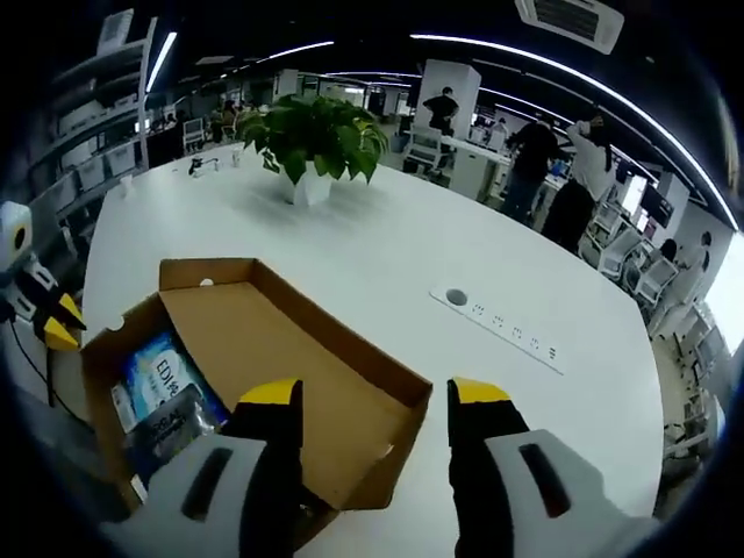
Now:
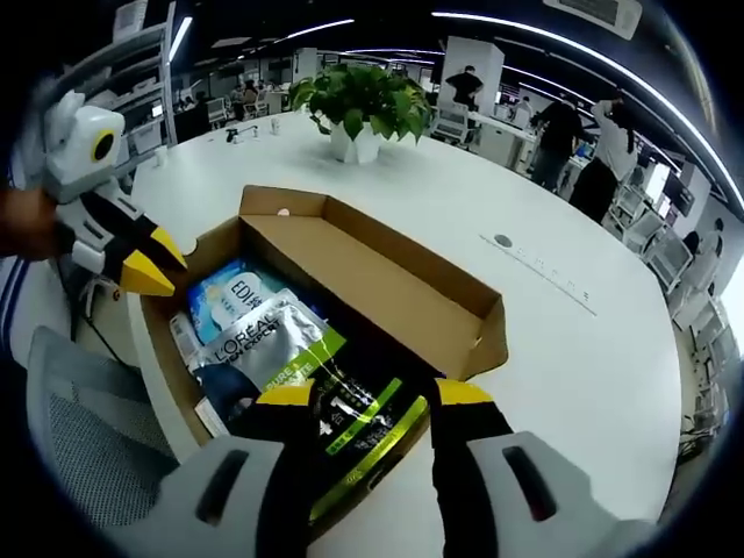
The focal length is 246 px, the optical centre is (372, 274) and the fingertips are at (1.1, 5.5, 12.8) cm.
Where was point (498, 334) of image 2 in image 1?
[409, 447]
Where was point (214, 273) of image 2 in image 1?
[146, 345]
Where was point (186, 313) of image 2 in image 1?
[124, 383]
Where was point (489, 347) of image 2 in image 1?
[391, 467]
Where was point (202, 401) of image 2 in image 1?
[135, 477]
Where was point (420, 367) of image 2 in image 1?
[303, 490]
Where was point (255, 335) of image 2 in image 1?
[167, 427]
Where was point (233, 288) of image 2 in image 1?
[158, 367]
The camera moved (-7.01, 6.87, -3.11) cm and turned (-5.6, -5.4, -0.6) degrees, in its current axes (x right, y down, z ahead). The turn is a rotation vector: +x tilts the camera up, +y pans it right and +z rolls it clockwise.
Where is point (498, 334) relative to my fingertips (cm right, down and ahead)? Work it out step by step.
Match in image 1: (409, 447)
Lens distortion: too large to triangulate
Depth ≈ 18.0 cm
Right of the camera ≈ 10.4 cm
Down from the camera ≈ 4.9 cm
Offset = (right, down, depth) − fingertips = (10.4, 4.9, 18.0) − (1.1, 5.5, 12.8) = (9.3, -0.6, 5.2) cm
Would closing now pinch that exact spot? no
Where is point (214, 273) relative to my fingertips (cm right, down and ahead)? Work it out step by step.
Match in image 1: (146, 345)
Lens distortion: too large to triangulate
Depth ≈ 26.6 cm
Right of the camera ≈ -20.2 cm
Down from the camera ≈ -0.1 cm
Offset = (right, down, depth) − fingertips = (-20.2, -0.1, 26.6) − (1.1, 5.5, 12.8) = (-21.3, -5.6, 13.8) cm
Would closing now pinch that exact spot? no
